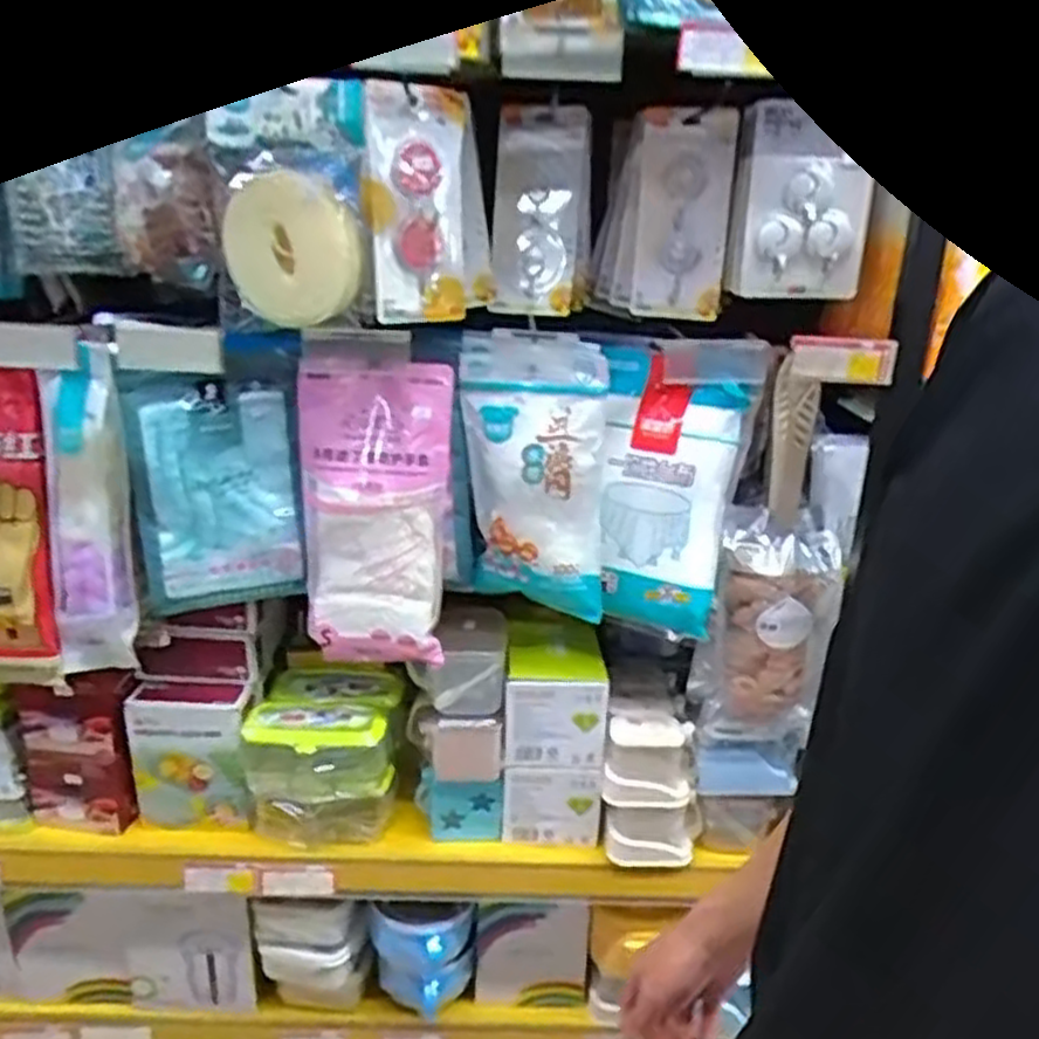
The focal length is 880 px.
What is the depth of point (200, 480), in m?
0.902
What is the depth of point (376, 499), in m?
0.906
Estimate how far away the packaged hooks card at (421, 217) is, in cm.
82.7
